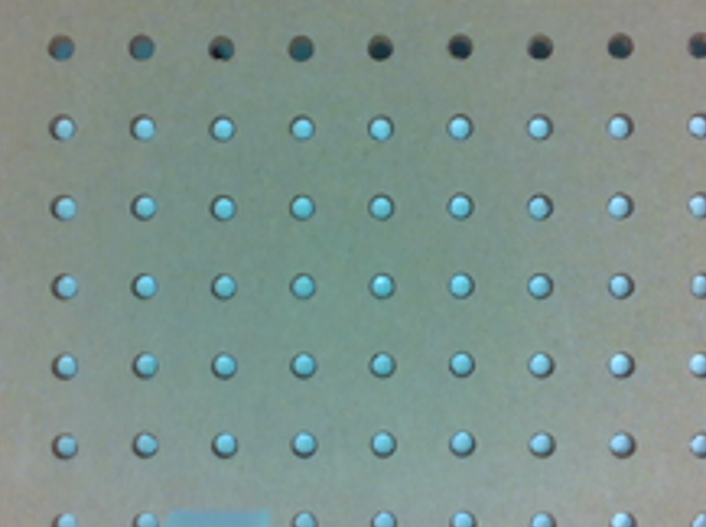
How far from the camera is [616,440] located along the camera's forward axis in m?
0.323

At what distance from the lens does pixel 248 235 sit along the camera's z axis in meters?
0.319

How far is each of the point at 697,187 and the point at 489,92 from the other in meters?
0.073

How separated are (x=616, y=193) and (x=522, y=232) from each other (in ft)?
0.106

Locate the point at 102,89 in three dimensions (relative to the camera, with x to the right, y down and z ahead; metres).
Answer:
(-0.080, -0.056, 0.318)

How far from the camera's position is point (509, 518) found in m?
0.321

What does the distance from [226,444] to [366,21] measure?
0.143 meters

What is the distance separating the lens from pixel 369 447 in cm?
31.9

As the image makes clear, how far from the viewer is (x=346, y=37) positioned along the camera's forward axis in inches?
12.63

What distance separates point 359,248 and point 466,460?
76 millimetres

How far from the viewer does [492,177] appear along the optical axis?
1.056ft

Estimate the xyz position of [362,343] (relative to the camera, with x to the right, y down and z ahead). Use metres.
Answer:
(0.003, 0.026, 0.320)

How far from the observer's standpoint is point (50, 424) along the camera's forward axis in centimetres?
31.6

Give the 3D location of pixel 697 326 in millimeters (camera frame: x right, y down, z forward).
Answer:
(110, 20, 324)

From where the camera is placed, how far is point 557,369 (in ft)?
1.056

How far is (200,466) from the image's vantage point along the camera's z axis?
0.317 meters

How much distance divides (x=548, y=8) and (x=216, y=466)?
0.593 feet

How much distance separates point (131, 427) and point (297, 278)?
72 mm
